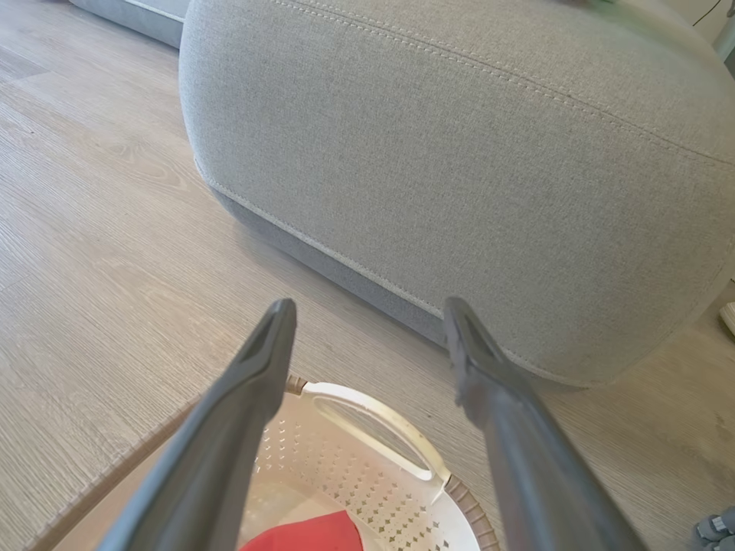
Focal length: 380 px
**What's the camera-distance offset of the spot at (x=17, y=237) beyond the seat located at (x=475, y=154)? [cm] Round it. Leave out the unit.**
23

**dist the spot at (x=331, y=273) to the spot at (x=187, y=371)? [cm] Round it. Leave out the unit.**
19

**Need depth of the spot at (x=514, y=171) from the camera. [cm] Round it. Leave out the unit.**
26

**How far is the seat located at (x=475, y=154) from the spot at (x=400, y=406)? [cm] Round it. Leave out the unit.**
29

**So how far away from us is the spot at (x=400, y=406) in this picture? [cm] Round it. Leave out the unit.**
43

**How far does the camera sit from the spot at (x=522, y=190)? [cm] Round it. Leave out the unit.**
27

